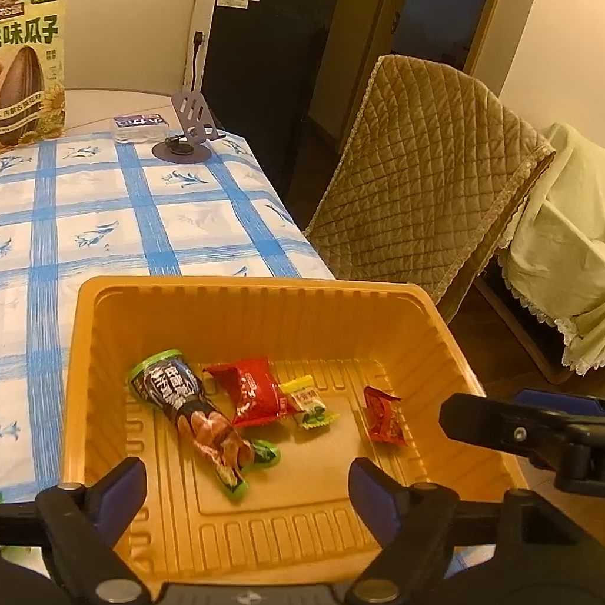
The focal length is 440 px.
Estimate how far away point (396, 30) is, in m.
2.00
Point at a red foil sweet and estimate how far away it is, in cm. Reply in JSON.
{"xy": [384, 416], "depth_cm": 31.8}
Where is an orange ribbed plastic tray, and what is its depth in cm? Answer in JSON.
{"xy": [259, 297], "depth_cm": 32.0}
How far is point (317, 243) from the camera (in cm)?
106.2
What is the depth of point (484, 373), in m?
1.52
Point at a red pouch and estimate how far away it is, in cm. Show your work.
Position in the image: (253, 389)
Endpoints: (235, 362), (264, 424)
Apparent span = √((264 - 235)² + (424 - 362)²) = 68 px
Actual span ≈ 4.9 cm
Depth = focal length × actual span / apparent span = 440 × 4.9 / 68 = 31.7 cm
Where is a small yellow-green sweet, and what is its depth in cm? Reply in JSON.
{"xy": [310, 405], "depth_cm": 31.7}
